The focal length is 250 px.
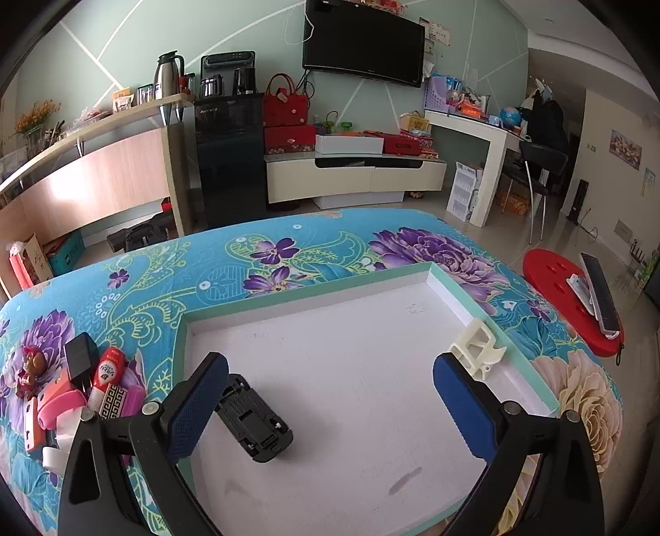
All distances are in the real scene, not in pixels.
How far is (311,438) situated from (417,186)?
1784 mm

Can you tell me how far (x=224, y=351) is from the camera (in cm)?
21.8

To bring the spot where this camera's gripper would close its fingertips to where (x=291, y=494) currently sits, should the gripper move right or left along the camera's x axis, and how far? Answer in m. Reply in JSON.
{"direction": "left", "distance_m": 0.027}

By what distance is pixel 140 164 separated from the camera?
3.058ft

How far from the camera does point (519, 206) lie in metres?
1.89

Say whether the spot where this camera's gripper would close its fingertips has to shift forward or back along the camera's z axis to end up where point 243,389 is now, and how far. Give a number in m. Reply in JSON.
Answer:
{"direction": "forward", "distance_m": 0.036}

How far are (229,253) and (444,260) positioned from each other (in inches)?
12.21

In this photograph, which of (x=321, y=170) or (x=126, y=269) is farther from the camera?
(x=321, y=170)

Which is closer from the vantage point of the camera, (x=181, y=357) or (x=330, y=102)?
(x=181, y=357)

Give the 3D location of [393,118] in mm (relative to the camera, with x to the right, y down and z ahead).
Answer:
(496, -1261, 1593)

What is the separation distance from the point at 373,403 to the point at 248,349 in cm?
12.2

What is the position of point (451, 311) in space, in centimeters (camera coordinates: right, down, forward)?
(14.2, 3.2, 26.9)

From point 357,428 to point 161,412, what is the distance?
14.9 centimetres

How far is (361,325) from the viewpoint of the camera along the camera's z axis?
0.25 m

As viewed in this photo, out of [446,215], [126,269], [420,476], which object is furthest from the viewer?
[446,215]

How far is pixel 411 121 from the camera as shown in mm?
1563

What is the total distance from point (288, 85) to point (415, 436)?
164.2cm

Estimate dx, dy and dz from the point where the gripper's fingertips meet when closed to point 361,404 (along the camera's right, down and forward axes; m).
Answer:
(0.025, 0.060, 0.056)

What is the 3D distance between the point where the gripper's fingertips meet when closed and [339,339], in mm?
110

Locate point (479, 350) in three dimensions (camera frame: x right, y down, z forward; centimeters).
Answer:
(14.0, 6.2, 19.9)

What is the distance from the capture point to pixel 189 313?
0.705 feet

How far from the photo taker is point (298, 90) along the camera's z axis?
3.891 ft

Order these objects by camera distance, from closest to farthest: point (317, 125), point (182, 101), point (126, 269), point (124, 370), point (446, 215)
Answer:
point (124, 370)
point (126, 269)
point (182, 101)
point (317, 125)
point (446, 215)

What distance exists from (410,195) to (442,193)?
1.409ft

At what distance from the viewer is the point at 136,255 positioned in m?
0.32

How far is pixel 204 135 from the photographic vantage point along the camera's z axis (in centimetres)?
89.7

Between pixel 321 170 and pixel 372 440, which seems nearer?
pixel 372 440
